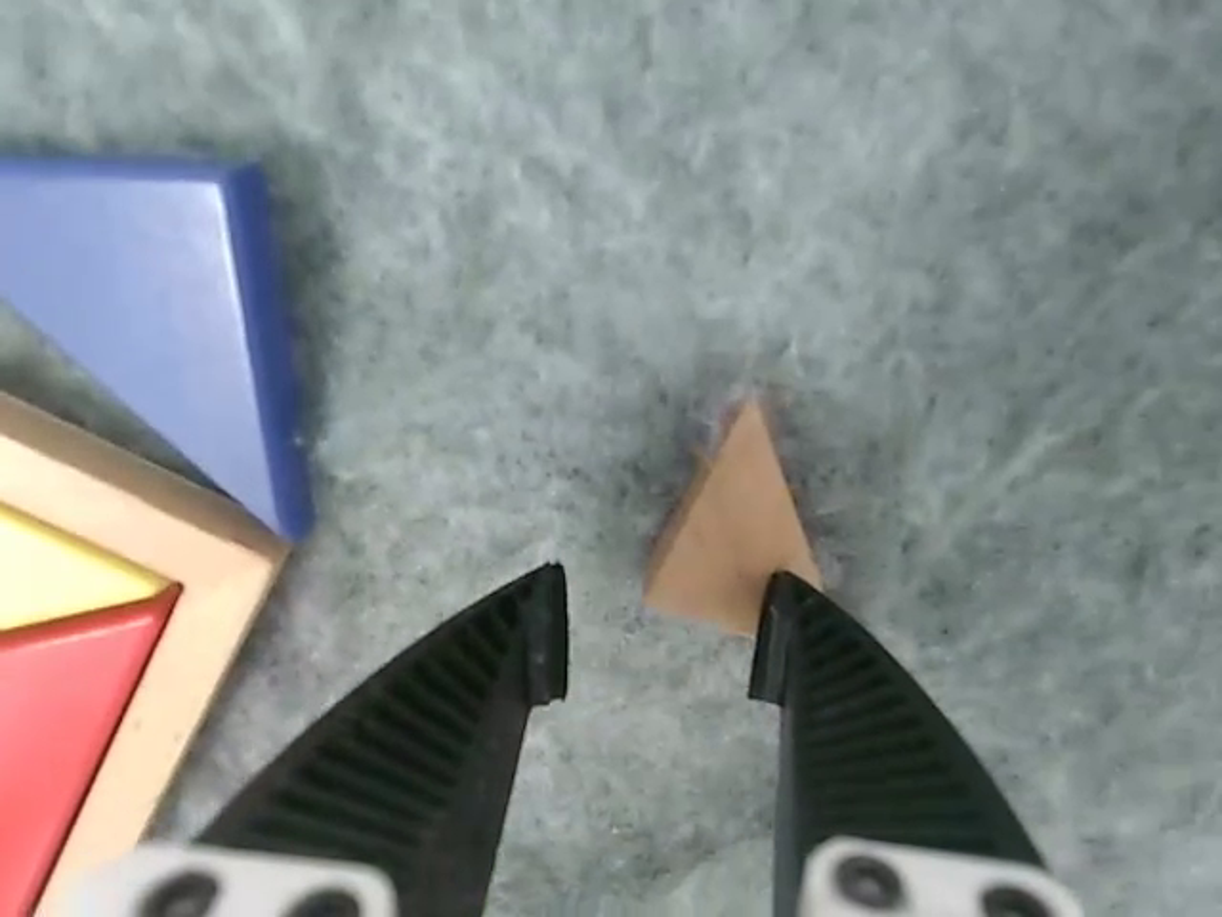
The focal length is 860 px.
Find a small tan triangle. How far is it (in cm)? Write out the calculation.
Pixel: (732, 533)
Endpoints: (687, 495), (817, 568)
Span in the image = sqrt((817 - 687)^2 + (568 - 495)^2) = 149 px
Physical span: about 2.2 cm
Depth = focal length * physical span / span in the image = 860 * 2.2 / 149 = 12.7 cm
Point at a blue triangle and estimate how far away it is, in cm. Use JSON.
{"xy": [138, 262], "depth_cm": 10.1}
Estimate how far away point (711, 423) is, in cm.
11.6
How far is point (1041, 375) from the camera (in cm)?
11.2
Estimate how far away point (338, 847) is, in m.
0.078
